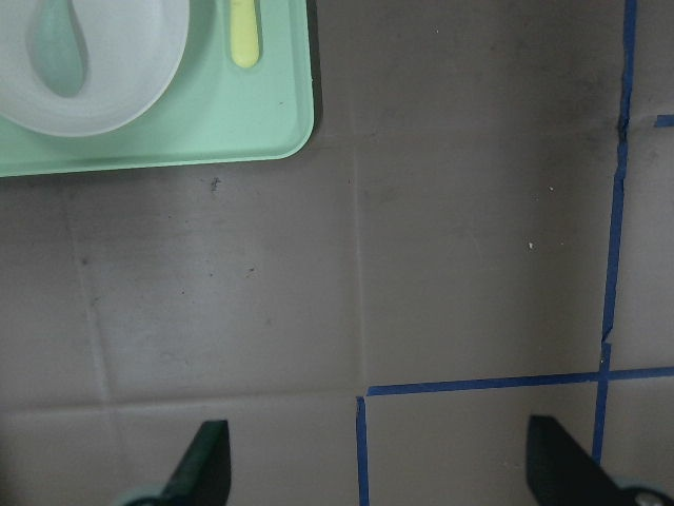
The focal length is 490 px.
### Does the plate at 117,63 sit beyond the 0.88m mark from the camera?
no

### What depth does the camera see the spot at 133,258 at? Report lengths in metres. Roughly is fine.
0.43m or so.

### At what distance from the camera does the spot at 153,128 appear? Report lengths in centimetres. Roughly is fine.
Roughly 41cm from the viewpoint.

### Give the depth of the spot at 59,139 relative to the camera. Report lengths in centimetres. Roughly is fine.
41cm, roughly.

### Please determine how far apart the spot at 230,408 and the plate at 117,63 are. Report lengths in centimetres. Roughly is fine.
Somewhere around 32cm.

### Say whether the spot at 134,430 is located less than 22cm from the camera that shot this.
no

